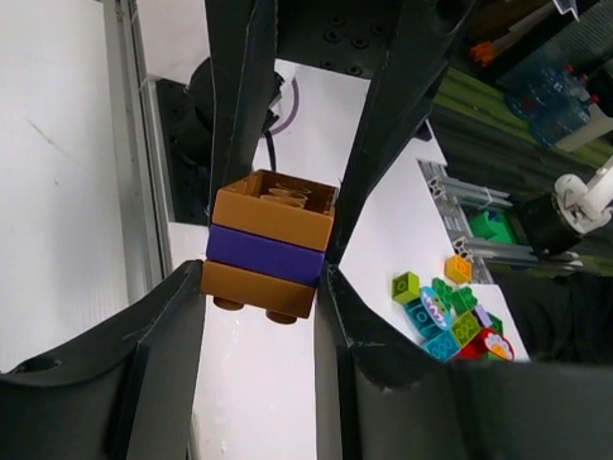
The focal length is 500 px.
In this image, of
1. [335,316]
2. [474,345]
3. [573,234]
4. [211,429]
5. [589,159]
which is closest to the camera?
[335,316]

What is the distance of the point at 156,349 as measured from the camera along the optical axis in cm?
8.5

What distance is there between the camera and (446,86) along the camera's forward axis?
151.32 inches

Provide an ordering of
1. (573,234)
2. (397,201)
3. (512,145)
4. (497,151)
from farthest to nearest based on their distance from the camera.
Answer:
(512,145) → (497,151) → (573,234) → (397,201)

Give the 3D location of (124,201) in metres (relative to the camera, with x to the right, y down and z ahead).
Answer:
(-0.182, -0.028, 0.485)

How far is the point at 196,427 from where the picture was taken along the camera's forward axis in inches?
16.34

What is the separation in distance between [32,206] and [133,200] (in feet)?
0.322

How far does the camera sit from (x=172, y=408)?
0.096 m

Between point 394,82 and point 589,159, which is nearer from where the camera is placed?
point 394,82

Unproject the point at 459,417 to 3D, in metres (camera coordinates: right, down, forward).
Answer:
(0.011, 0.013, 0.035)

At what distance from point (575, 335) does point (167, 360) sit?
0.980 m

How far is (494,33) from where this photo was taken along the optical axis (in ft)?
14.324

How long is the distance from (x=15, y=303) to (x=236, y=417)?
21.1 cm

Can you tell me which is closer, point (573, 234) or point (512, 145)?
point (573, 234)

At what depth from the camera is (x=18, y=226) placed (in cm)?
40.5

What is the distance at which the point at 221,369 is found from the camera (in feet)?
1.496

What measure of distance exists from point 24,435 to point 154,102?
56.0cm

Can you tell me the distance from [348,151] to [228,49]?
0.654m

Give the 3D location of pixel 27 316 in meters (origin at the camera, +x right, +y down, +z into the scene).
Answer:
(-0.220, 0.068, 0.376)

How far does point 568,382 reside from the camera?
0.035 meters

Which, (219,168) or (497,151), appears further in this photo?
(497,151)

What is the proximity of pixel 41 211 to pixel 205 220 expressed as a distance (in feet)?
0.532

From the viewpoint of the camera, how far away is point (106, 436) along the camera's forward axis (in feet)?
0.202
